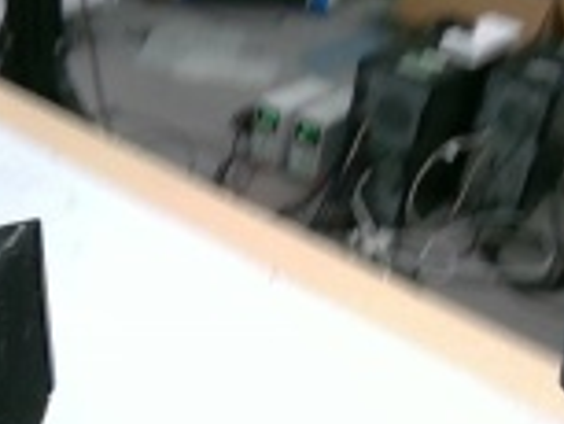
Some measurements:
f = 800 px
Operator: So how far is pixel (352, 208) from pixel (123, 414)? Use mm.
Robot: 1322
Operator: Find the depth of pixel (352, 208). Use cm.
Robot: 166.9
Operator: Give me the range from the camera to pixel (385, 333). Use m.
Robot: 0.445
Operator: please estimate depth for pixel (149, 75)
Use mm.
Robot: 2256
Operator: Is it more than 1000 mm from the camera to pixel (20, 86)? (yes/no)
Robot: Yes.
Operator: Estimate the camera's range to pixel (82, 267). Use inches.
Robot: 18.1
